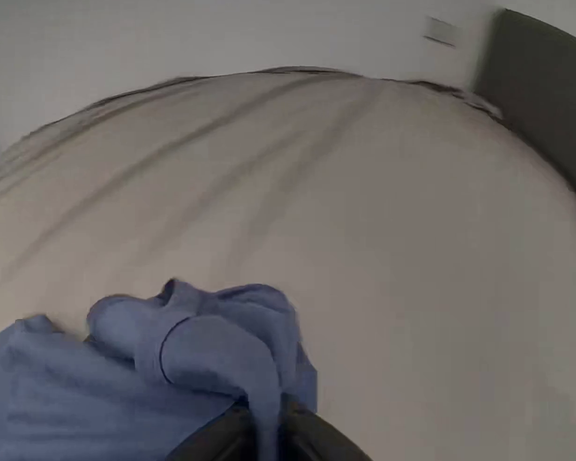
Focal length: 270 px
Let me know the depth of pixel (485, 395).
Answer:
I'd say 17.8 centimeters.
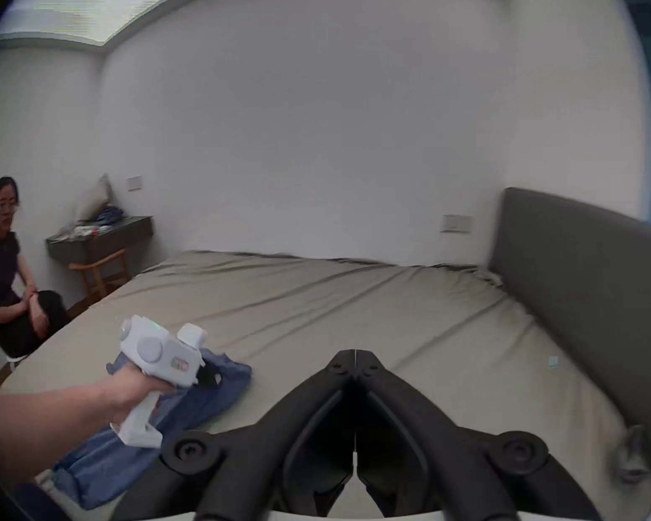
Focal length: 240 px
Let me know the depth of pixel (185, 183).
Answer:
I'd say 132.7 centimeters.
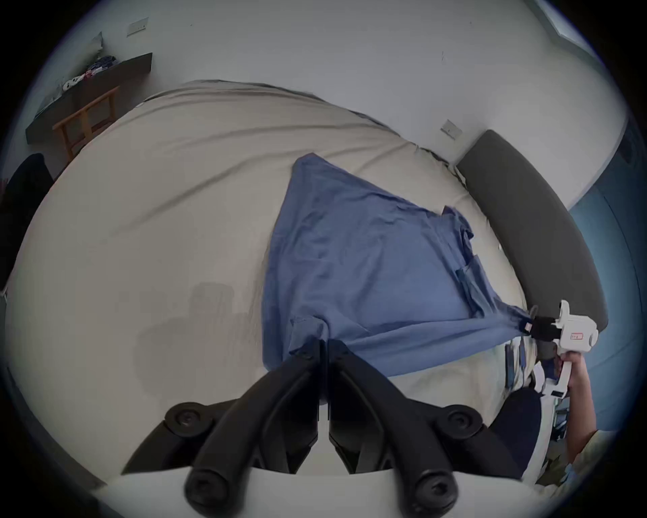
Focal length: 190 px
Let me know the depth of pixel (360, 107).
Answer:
I'd say 90.4 centimeters.
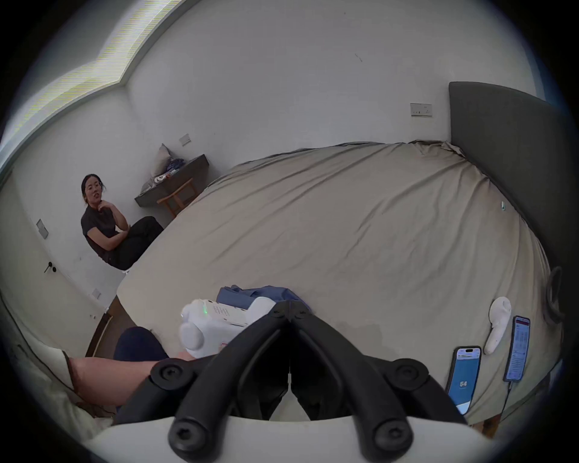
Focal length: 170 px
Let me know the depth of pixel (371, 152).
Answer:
I'd say 93.6 centimeters.
